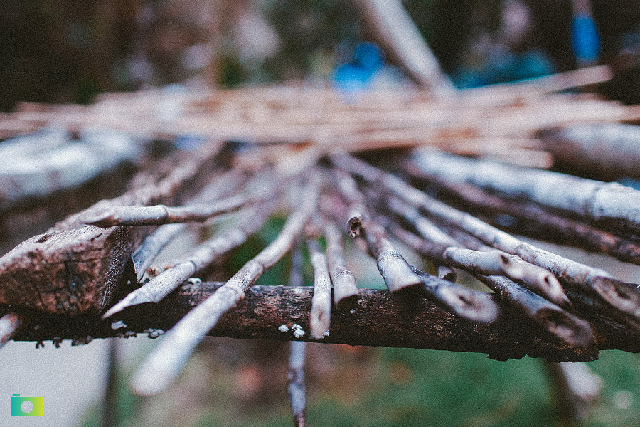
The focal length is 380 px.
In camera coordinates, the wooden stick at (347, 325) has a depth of 12.6 inches.
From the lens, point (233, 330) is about 13.0 inches away.
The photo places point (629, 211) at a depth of 13.9 inches.
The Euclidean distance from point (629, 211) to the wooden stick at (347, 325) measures 11.0 inches.
